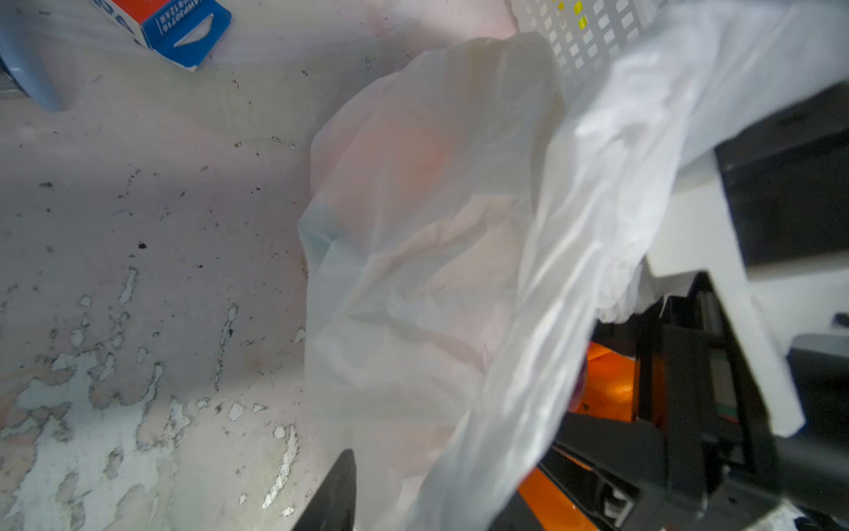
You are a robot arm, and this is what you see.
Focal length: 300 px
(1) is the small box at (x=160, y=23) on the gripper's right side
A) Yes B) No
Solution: B
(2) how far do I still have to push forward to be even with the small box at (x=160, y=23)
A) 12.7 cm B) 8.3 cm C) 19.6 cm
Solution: A
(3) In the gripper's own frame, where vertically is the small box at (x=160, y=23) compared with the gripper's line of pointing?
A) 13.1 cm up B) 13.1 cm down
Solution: A
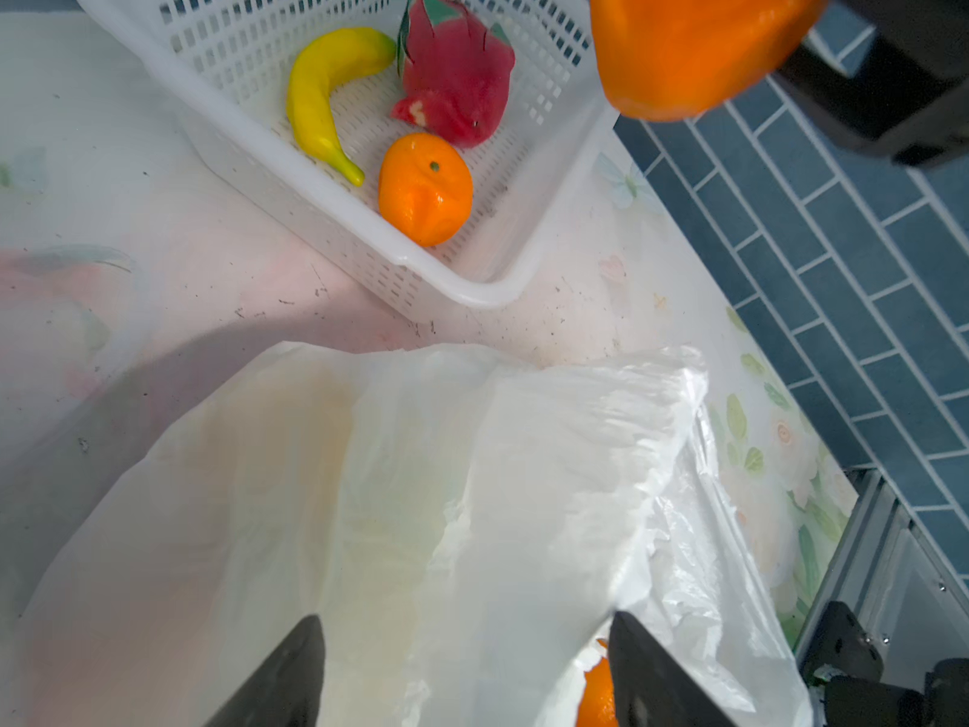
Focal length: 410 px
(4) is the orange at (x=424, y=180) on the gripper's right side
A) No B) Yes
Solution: A
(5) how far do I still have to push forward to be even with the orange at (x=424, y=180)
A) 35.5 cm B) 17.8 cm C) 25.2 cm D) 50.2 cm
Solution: C
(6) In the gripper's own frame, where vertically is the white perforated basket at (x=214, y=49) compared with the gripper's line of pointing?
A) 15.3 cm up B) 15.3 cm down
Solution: A
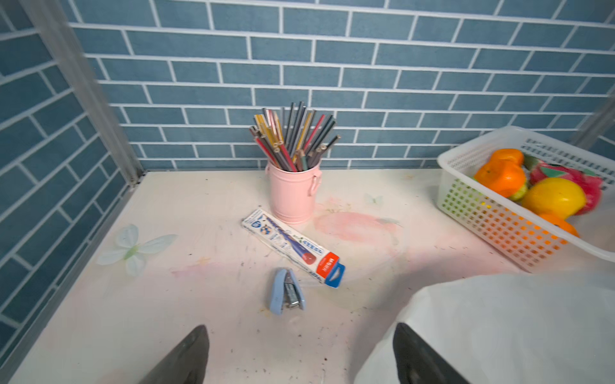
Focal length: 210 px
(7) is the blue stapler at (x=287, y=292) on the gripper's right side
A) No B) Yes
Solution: A
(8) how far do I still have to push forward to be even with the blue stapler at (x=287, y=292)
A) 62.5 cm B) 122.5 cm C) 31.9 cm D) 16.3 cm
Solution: D
